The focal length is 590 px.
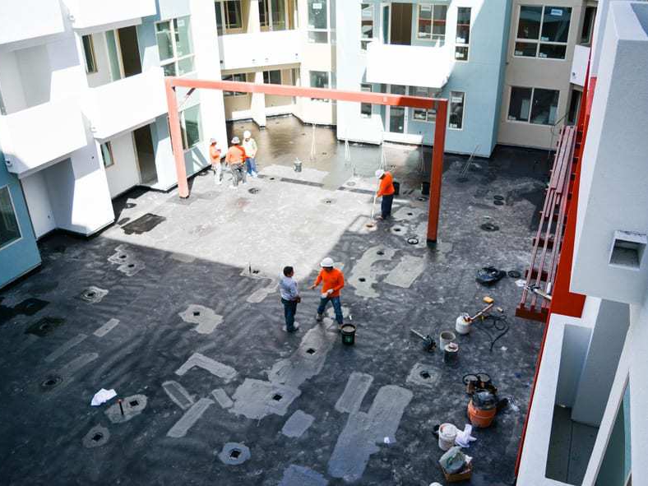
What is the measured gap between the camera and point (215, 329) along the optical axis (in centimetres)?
1487

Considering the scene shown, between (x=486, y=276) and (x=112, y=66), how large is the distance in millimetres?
14026

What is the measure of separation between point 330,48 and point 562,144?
522 inches

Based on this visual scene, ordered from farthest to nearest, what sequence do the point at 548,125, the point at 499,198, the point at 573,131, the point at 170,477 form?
the point at 548,125
the point at 499,198
the point at 573,131
the point at 170,477

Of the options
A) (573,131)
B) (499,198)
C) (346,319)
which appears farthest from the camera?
(499,198)

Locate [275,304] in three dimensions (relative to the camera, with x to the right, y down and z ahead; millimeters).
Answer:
(-1291, 1655, 15748)

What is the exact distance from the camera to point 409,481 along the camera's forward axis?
10626 millimetres

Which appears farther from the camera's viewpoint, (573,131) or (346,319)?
(573,131)

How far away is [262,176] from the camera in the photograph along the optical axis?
23.7 m

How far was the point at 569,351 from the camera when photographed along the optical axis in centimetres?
1057

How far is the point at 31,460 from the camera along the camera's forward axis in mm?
11391

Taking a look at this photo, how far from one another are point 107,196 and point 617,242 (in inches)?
696

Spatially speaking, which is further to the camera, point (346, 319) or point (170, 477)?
point (346, 319)

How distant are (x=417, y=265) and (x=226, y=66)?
15.6m

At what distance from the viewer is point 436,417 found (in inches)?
471

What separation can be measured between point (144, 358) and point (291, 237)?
265 inches

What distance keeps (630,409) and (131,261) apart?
15.4 meters

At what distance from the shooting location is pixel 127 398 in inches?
503

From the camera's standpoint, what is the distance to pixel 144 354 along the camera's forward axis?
14049mm

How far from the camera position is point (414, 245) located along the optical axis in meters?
18.4

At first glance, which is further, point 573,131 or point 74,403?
point 573,131

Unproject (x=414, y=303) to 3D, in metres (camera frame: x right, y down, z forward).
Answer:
(2.40, 1.60, 15.61)

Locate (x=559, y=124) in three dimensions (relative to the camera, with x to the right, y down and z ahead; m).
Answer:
(10.06, -5.06, 25.02)
